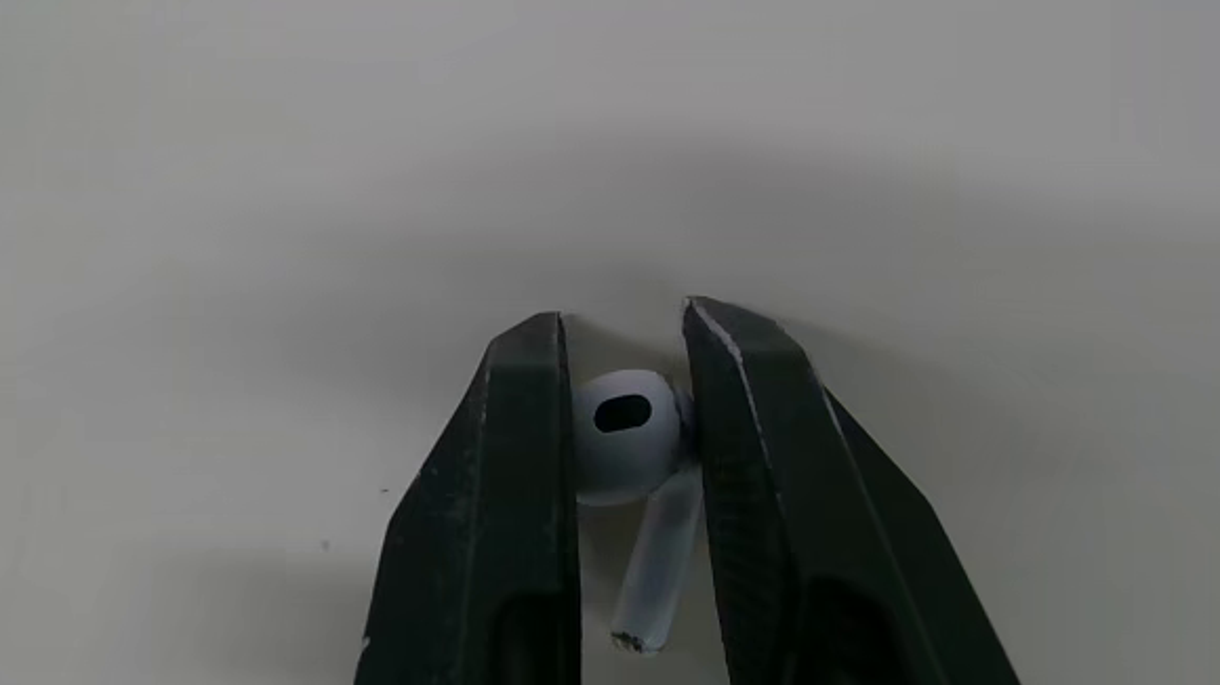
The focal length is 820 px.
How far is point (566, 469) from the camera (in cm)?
6.9
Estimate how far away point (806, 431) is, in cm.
7.0
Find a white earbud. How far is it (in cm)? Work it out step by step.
Position in the image: (632, 427)
Edges: (628, 370), (656, 650)
Size in pixels = √((656 - 628)² + (650 - 370)²) = 281 px
Real size ≈ 3.3 cm
Distance = focal length × real size / size in pixels = 820 × 3.3 / 281 = 9.6 cm
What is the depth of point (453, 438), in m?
0.075
